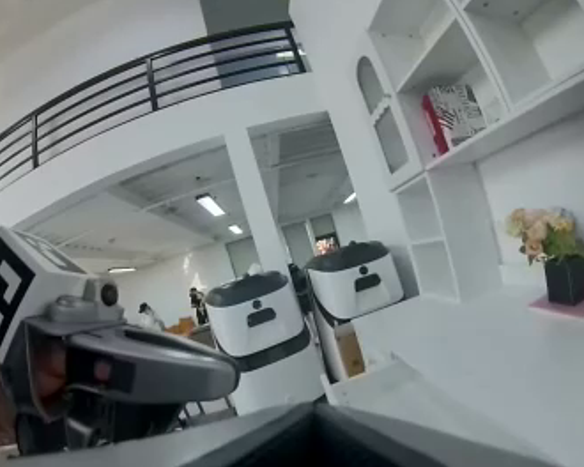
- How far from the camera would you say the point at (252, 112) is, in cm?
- 243.3 centimetres
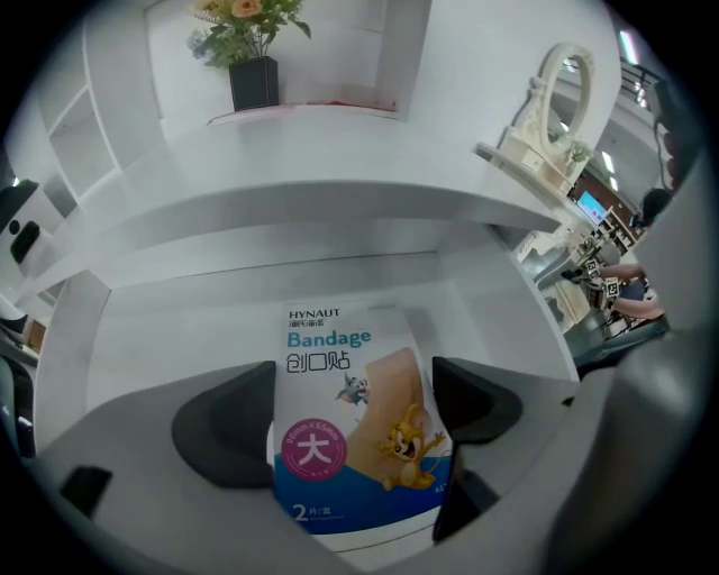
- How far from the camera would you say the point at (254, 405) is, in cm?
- 6.5 centimetres
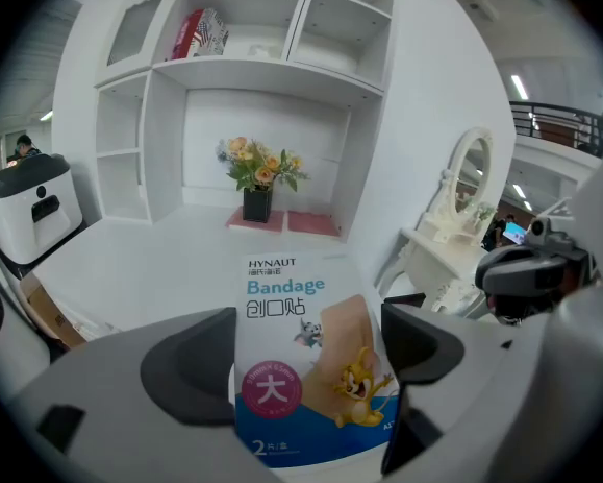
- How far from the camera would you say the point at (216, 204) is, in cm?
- 65.9 centimetres
